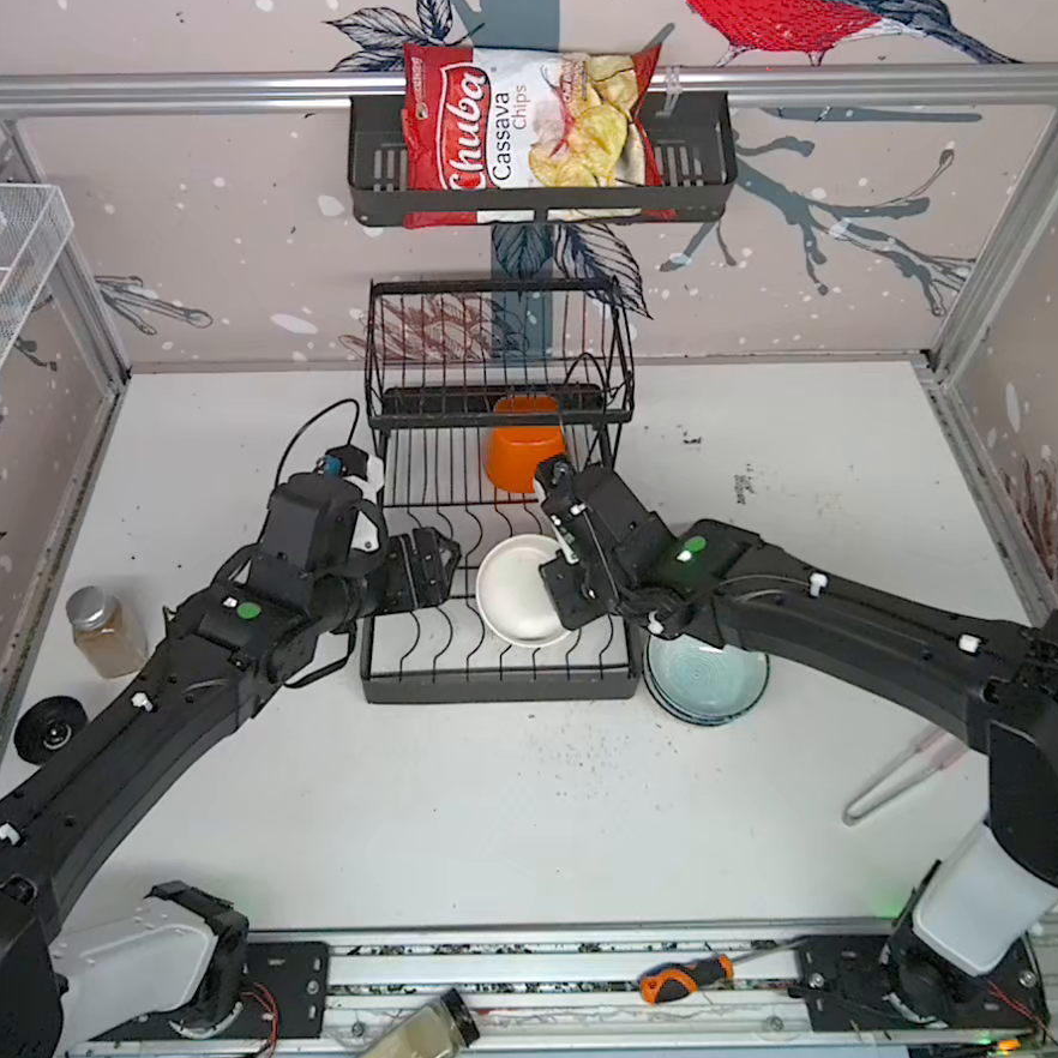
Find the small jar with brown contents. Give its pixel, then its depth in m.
(107, 633), 0.878 m
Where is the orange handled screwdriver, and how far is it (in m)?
(675, 981), 0.735 m
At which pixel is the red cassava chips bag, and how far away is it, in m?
(493, 137), 0.885 m
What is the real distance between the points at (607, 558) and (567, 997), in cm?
40.9
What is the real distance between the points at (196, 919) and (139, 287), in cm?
80.9
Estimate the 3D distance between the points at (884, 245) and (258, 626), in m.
0.950
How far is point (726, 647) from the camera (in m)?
0.612
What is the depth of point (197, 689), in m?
0.527
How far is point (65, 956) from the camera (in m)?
0.498
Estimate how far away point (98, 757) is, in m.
0.479
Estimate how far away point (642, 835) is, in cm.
83.9
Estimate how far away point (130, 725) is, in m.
0.499
